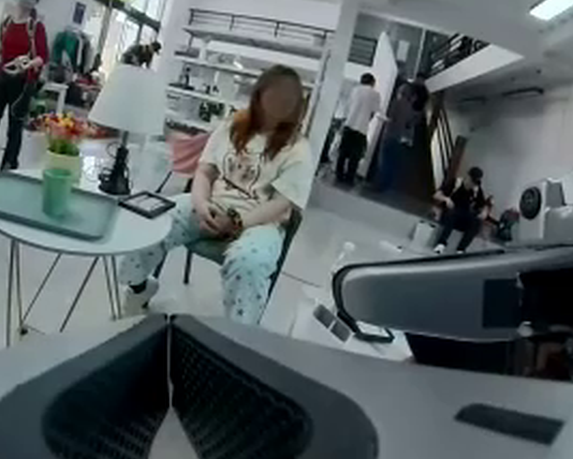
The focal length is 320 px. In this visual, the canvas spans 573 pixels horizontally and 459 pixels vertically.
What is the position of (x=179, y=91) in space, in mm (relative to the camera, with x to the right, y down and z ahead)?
(-1230, -1674, 3523)

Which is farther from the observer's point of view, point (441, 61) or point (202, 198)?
point (441, 61)

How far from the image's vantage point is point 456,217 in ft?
13.533

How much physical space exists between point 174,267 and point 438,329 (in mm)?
1789

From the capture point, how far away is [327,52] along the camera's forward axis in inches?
147.88

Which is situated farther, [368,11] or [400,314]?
[368,11]

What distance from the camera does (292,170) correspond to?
50.35 inches

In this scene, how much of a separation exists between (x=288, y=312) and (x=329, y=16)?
14.840 ft

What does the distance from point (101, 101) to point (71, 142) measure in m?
0.155

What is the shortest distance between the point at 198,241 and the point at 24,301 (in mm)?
789

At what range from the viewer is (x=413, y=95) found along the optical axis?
17.708 ft

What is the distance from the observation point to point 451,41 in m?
5.571

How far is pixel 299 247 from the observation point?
114.00 inches

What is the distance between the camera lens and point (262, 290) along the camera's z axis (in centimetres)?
105.0

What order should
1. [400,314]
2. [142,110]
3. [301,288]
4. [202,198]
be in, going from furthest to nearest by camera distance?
1. [301,288]
2. [202,198]
3. [142,110]
4. [400,314]

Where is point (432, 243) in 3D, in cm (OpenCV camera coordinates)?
(180.2, 20.6, 420.6)

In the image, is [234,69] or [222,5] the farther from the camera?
[222,5]

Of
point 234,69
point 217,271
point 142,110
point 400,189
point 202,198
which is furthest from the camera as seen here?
point 400,189

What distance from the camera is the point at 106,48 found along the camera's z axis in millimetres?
4360

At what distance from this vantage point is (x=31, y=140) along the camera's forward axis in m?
2.809

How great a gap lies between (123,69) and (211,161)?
0.674 metres

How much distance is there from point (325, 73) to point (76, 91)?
13.610 feet

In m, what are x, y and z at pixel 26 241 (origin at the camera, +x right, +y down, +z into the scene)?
(-0.440, 0.041, 0.446)
